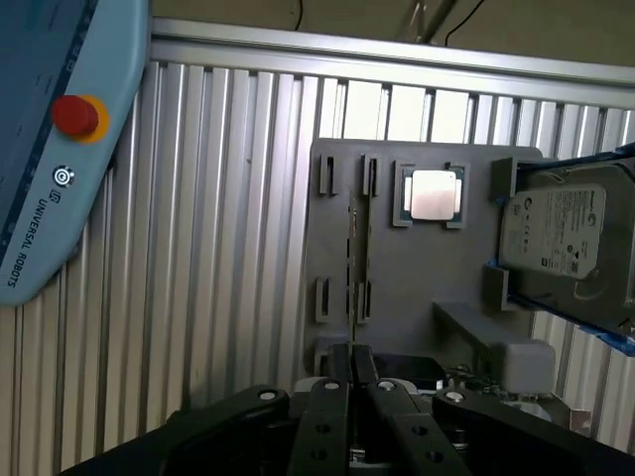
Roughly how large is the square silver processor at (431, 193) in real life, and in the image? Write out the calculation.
Actual size ≈ 4.2 cm
Edge pixels: (431, 171), (431, 219)
Size in the image = 219 - 171 = 48 px
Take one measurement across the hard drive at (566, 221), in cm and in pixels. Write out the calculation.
Actual size ≈ 10.6 cm
Edge pixels: (566, 161), (566, 316)
Size in the image = 316 - 161 = 155 px
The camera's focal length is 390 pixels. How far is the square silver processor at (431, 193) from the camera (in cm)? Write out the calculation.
Distance from the camera = focal length * actual size / size in the image = 390 * 4.2 / 48 = 34.1 cm
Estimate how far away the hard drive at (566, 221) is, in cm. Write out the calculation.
Distance from the camera = focal length * actual size / size in the image = 390 * 10.6 / 155 = 26.7 cm
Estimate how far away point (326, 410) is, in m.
0.094
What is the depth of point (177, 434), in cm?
8.3
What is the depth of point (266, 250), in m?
0.358
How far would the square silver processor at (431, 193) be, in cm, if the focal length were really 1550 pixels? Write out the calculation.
Distance from the camera = focal length * actual size / size in the image = 1550 * 4.2 / 48 = 135.6 cm
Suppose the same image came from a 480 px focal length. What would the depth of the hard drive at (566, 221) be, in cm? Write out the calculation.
Distance from the camera = focal length * actual size / size in the image = 480 * 10.6 / 155 = 32.8 cm
